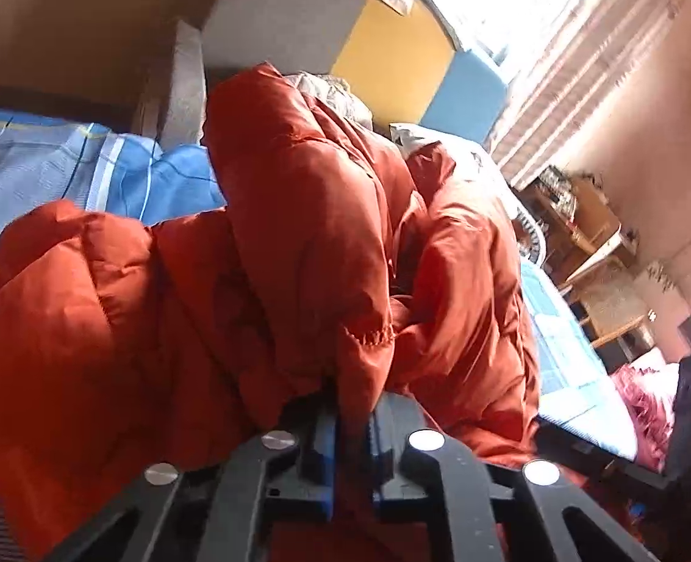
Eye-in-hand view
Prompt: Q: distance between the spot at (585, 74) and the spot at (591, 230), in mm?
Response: I get 1022 millimeters.

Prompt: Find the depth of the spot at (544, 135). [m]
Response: About 1.536 meters.

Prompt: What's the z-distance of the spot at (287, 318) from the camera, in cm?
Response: About 12.0 centimeters from the camera.

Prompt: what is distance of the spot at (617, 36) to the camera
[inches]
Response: Roughly 43.4 inches from the viewpoint.

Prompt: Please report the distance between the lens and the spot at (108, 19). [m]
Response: Roughly 0.768 meters.

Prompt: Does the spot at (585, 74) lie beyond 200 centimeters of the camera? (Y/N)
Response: N

